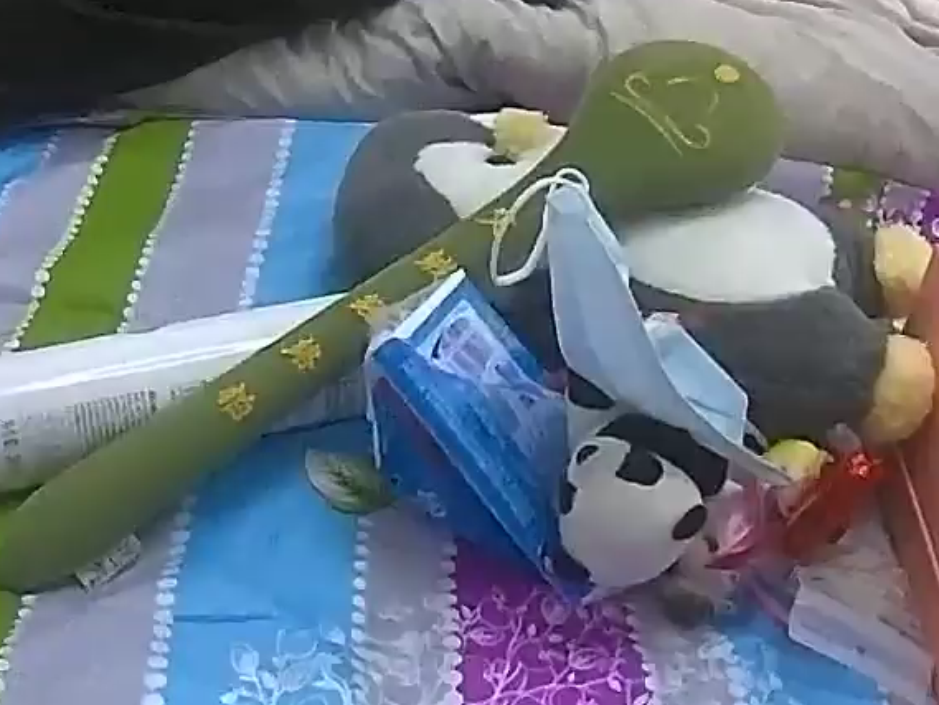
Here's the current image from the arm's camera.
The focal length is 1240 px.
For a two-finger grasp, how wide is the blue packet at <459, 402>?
8 centimetres

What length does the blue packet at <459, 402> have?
11 centimetres

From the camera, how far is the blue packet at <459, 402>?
50 centimetres

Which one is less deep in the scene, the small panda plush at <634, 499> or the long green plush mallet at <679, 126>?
The small panda plush

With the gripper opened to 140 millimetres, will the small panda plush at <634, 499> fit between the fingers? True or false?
True

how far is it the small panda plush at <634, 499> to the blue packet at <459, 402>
8 centimetres

